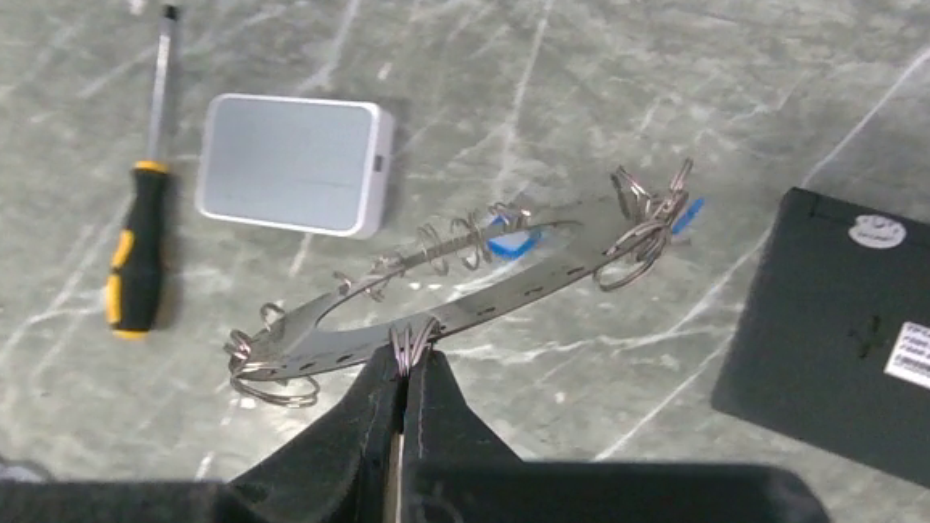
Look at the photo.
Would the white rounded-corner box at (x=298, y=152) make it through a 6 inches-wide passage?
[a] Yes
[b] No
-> a
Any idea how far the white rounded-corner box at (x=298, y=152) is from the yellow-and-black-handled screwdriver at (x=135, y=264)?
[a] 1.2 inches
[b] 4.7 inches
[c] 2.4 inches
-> b
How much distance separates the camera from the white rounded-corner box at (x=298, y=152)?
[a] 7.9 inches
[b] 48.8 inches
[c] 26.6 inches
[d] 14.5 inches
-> d
